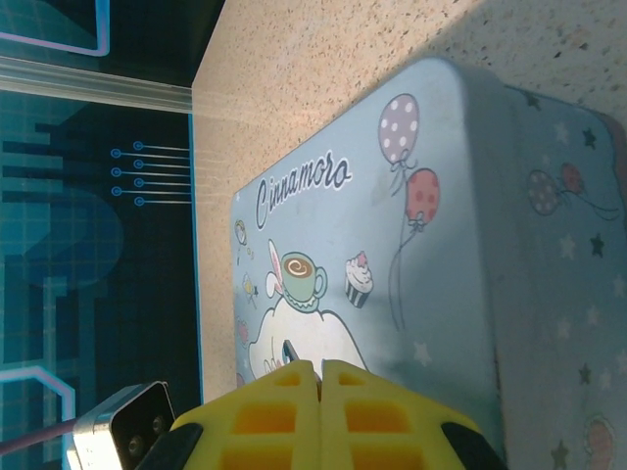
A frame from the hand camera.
Q1. How much distance separates the camera from the spot at x=139, y=164?
A1. Estimated at 73.9 centimeters.

Q2. Give me the direct distance from the spot at x=357, y=31 to the lid at x=431, y=255.
A2. They're about 20.6 centimeters apart.

Q3. what is the distance from camera to the spot at x=156, y=292 minus the distance to the key at x=291, y=349
A3. Depth difference is 57.2 centimeters.

Q4. Which has the larger depth value, the spot at x=14, y=239 or the lid at x=431, y=255?
A4. That would be the spot at x=14, y=239.

Q5. what depth is the spot at x=75, y=125 at
A5. Its depth is about 69.3 centimeters.

Q6. Camera-to-spot at x=408, y=259 range?
A6. The spot at x=408, y=259 sits about 9.3 centimeters away.

Q7. Give me the range from the camera to the spot at x=357, y=31.
A7. It's about 24.2 centimeters away.

